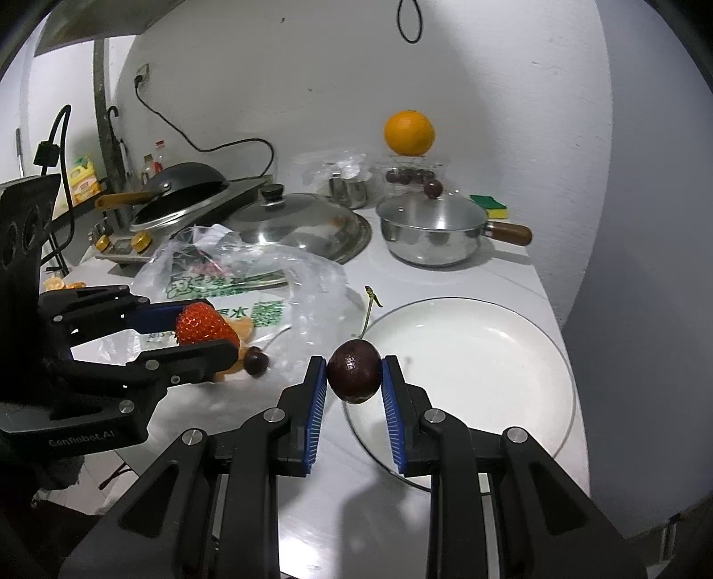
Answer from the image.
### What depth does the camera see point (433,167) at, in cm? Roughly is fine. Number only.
45

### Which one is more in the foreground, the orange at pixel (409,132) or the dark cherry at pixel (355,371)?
dark cherry

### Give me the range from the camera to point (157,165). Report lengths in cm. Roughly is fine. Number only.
68

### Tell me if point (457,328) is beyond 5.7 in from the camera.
yes

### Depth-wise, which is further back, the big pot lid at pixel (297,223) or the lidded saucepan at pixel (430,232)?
big pot lid

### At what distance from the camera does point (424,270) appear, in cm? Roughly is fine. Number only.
37

